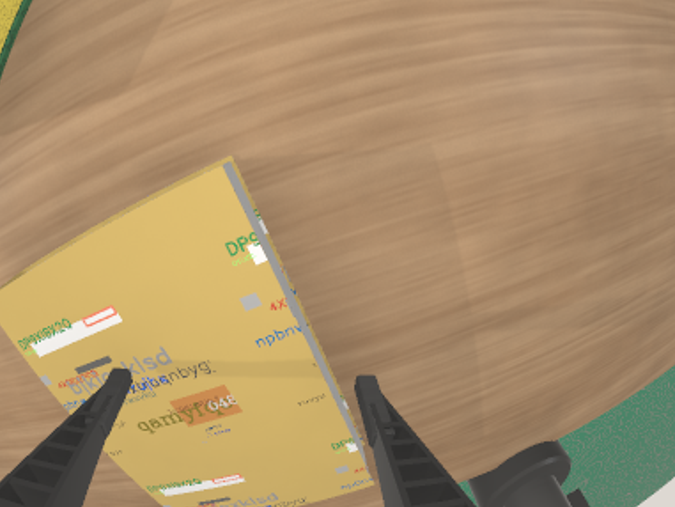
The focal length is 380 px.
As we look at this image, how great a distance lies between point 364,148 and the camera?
14.9cm

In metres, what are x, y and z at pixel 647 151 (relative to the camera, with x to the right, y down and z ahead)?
(0.193, -0.064, 0.174)

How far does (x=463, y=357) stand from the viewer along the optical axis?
198 millimetres

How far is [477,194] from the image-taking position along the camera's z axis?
0.165m

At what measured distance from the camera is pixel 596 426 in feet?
5.613

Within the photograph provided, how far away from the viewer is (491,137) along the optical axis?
0.156 metres

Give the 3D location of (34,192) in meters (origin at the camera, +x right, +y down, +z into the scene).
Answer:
(-0.133, -0.030, 0.128)

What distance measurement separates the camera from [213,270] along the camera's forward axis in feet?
0.407

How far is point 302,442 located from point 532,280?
14.5cm

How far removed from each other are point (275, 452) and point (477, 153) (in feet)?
0.546

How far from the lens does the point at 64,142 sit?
125 millimetres

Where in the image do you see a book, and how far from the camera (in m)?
(192, 353), 0.135 m

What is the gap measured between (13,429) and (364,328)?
25.2 cm

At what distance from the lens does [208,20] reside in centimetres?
12.0

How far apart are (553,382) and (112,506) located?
34.4 cm
